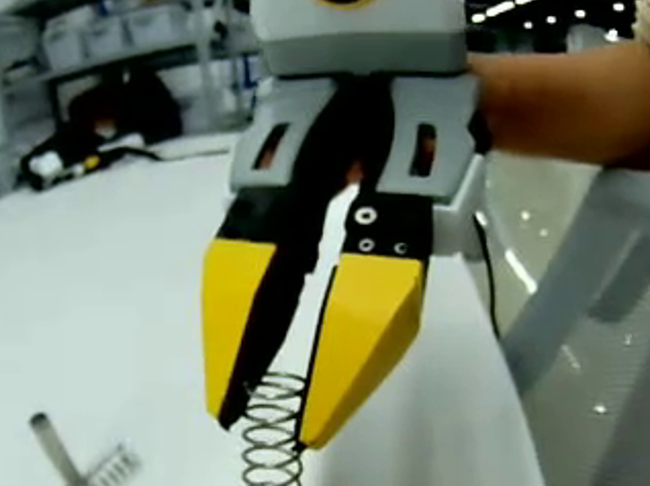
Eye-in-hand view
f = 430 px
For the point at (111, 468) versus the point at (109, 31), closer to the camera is the point at (111, 468).
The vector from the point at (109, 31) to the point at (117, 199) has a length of 198.4 cm.
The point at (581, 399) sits 24.0 cm from the camera.
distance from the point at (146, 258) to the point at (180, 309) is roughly 15.3 cm
